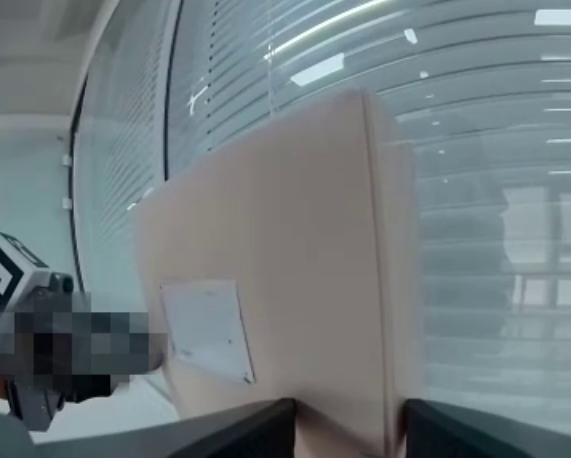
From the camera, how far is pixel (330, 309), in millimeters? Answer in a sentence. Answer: Pixel (330, 309) lies at roughly 80 millimeters from the camera.
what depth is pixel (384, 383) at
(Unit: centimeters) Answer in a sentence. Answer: In this image, the depth of pixel (384, 383) is roughly 6.6 centimeters.
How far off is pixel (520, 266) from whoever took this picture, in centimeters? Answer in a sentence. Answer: The estimated depth of pixel (520, 266) from the camera is 10.1 centimeters.
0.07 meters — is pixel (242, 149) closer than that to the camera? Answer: Nope
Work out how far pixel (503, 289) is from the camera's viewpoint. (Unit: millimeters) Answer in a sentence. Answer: The camera is separated from pixel (503, 289) by 107 millimeters.
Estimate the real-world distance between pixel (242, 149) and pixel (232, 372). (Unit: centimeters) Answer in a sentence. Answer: The real-world distance between pixel (242, 149) and pixel (232, 372) is approximately 10.6 centimeters.
